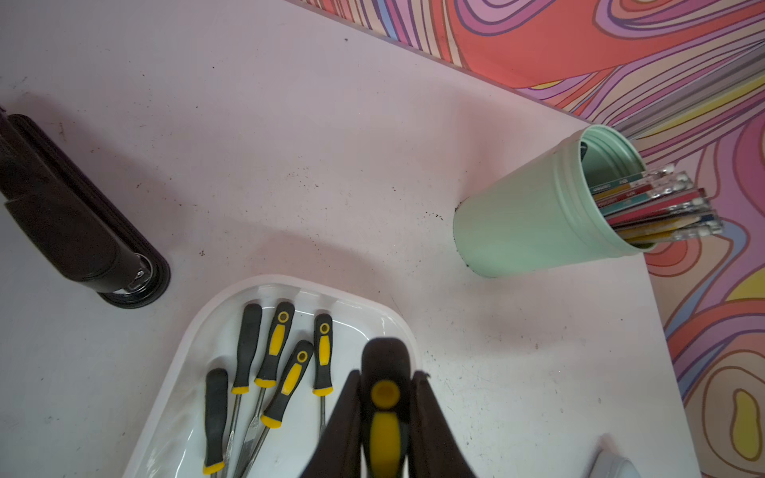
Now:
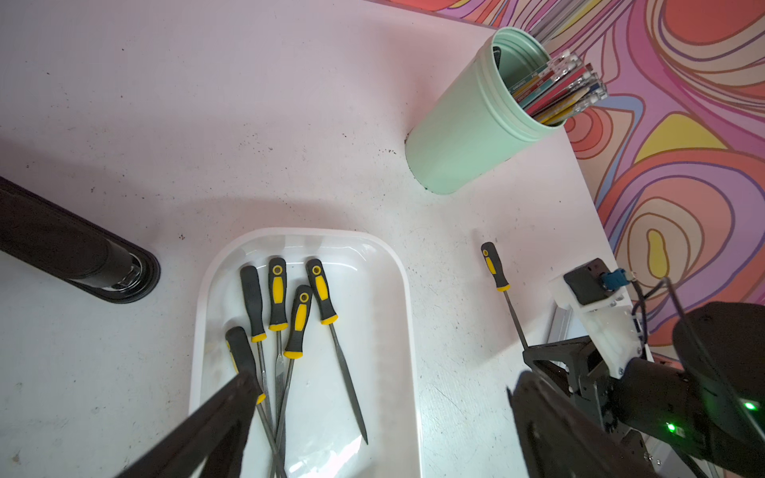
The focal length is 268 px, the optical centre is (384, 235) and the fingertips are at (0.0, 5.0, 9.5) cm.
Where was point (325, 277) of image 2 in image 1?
[332, 338]
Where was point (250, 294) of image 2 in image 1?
[246, 337]
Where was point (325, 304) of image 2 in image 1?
[322, 371]
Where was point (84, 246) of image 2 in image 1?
[94, 244]
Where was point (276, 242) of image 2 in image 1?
[291, 287]
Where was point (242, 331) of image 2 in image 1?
[225, 376]
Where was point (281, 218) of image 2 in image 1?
[306, 258]
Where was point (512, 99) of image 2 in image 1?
[593, 203]
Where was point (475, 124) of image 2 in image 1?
[541, 218]
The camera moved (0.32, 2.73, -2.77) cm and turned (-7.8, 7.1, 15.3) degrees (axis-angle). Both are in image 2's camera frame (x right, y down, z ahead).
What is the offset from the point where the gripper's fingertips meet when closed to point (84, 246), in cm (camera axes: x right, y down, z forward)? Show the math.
Same point in image 1: (94, 244)
Lens distortion: small
Corrected for the turn = (94, 244) rotated by (7.8, -7.1, -15.3) degrees = (27, 299)
Disparity in x = 27 - 84 = -57 px
Pixels from centre = 27 - 384 = -357 px
Depth = (focal length * move right - pixels from centre * move ahead) / disparity = (268 * 0.32 - (-357) * (-2.77)) / (-57) = (85.76 - 988.89) / (-57) = -903.13 / (-57) = 15.8 cm
Right of the camera = (x - centre x) * depth / focal length = (84 - 384) * 15.8 / 268 = -17.7 cm
Down from the camera = (y - centre y) * depth / focal length = (246 - 235) * 15.8 / 268 = 0.6 cm
Offset = (right, down, depth) - fingertips = (-17.7, 0.6, 15.8) - (0.0, 5.0, 9.5) = (-17.7, -4.4, 6.3) cm
Between the fingers? no
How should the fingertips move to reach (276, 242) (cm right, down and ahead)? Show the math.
Same point in image 1: (291, 287)
Lens distortion: small
Corrected for the turn = (291, 287) rotated by (7.8, -7.1, -15.3) degrees = (268, 279)
Disparity in y = 279 - 242 = 37 px
Pixels from centre = 279 - 235 = 44 px
Depth = (focal length * move down - pixels from centre * move ahead) / disparity = (268 * 2.73 - 44 * (-2.77)) / 37 = (731.64 - (-121.88)) / 37 = 853.52 / 37 = 23.1 cm
Right of the camera = (x - centre x) * depth / focal length = (276 - 384) * 23.1 / 268 = -9.3 cm
Down from the camera = (y - centre y) * depth / focal length = (242 - 235) * 23.1 / 268 = 0.6 cm
Offset = (right, down, depth) - fingertips = (-9.3, 0.6, 23.1) - (0.0, 5.0, 9.5) = (-9.3, -4.4, 13.6) cm
Between the fingers? no
